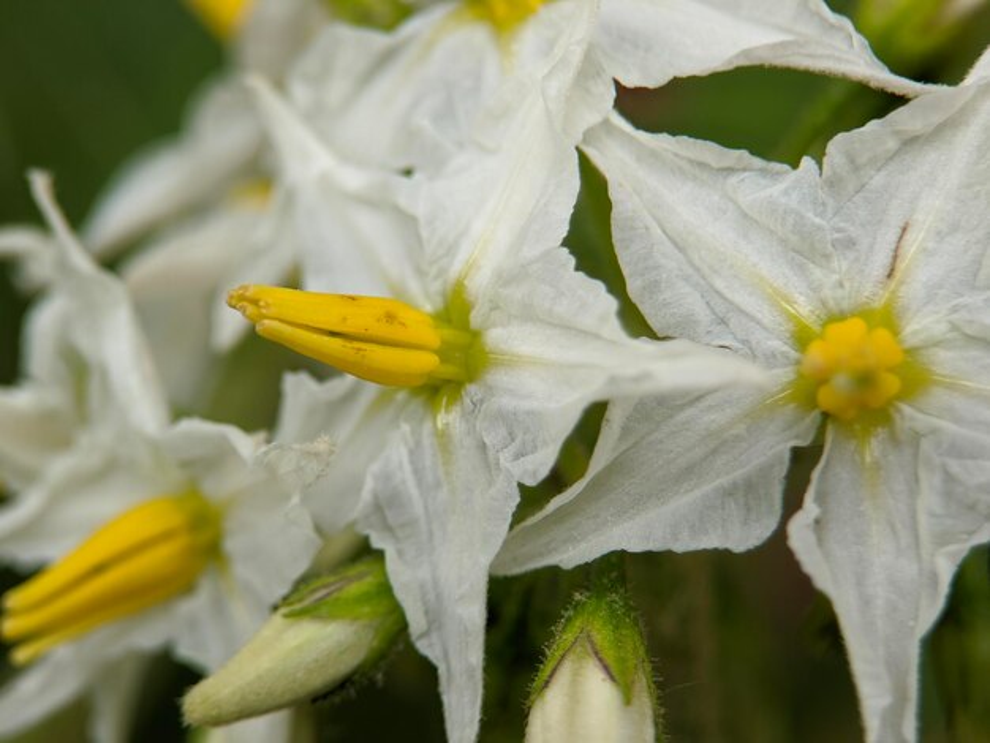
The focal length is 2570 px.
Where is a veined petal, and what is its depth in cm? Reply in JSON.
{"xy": [671, 479], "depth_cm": 8.3}
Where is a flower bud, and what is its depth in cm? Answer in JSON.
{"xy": [304, 647], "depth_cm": 8.7}
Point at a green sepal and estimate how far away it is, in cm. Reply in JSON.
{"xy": [601, 641], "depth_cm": 8.5}
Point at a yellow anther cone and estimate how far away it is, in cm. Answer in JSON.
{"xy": [351, 334], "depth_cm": 8.6}
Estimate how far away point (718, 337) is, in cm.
8.4
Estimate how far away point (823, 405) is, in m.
0.085
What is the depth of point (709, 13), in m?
0.090
